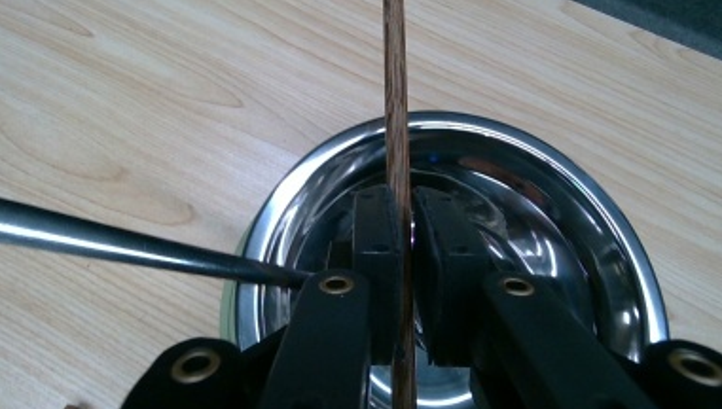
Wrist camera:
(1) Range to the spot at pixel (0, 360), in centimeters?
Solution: ~16 cm.
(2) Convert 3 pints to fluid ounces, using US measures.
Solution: 48 US fluid ounces
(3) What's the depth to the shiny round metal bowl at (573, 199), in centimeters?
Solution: ~15 cm.
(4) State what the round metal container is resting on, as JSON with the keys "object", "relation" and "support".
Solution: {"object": "metal bowl", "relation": "on", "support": "wood-grain table"}
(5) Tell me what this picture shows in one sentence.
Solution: A black two-fingered gripper holds a thin brown wooden stick over a shiny metal bowl on a light wood-grain surface, with a metal rod reaching in from the left.
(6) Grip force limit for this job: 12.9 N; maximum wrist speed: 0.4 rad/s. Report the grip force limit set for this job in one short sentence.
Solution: The grip force limit is 12.9 N.
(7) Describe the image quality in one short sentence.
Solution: The image is somewhat soft and grainy, with bright reflections on the shiny metal.
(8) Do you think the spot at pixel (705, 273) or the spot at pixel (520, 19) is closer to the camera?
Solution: The spot at pixel (705, 273).
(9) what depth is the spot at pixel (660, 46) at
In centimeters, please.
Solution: ~25 cm.
